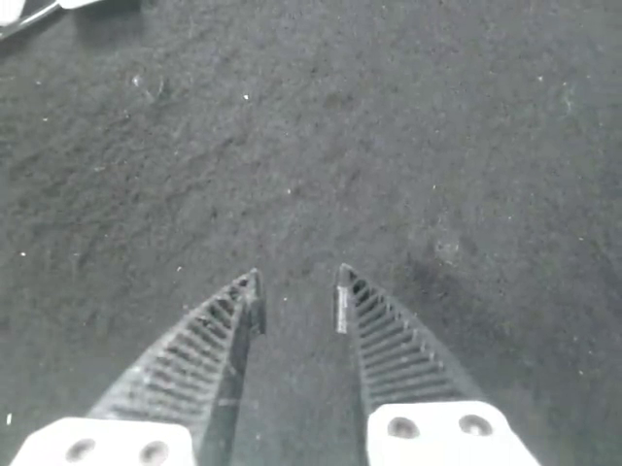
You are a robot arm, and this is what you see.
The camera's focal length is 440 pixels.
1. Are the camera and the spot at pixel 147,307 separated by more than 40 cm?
no
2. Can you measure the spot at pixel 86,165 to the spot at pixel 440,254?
14.4 cm
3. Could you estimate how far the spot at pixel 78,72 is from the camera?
18.4 cm
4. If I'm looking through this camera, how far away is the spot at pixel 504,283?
17.0 cm
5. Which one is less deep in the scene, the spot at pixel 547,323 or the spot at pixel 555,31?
the spot at pixel 547,323
